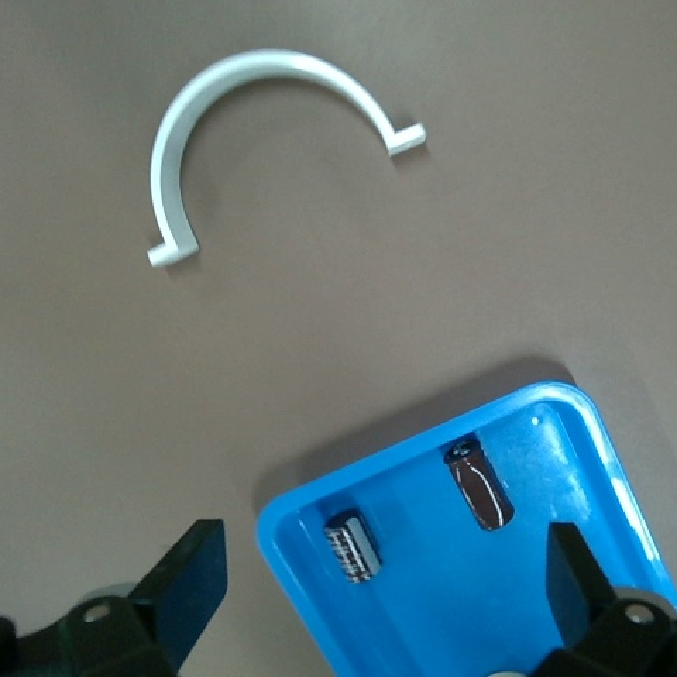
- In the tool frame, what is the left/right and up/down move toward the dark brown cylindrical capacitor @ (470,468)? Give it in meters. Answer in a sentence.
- Go 0.045 meters to the right and 0.044 meters down.
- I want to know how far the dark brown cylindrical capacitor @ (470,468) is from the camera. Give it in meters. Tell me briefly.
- Depth: 0.384 meters.
